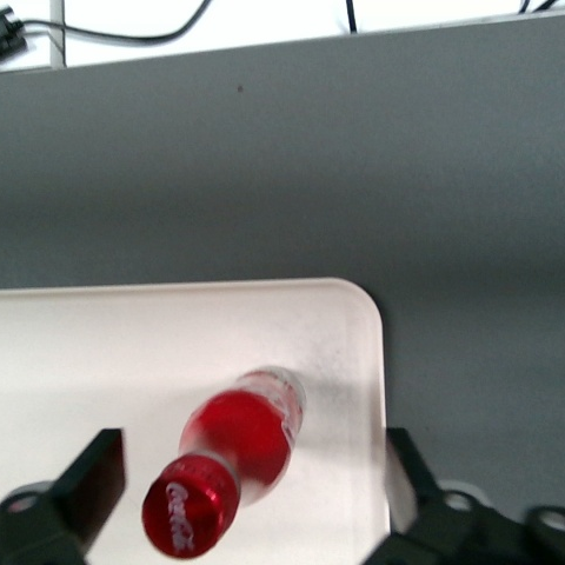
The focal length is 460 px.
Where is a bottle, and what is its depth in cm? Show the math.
Position in the image: (239, 436)
Edge pixels: (187, 423), (260, 497)
Size in pixels = sqrt((260 - 187)^2 + (497 - 423)^2) = 104 px
Real size ≈ 4.6 cm
Depth = focal length * real size / size in pixels = 460 * 4.6 / 104 = 20.3 cm
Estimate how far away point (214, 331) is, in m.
0.326
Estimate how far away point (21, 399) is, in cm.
33.6
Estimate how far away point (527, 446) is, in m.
0.300
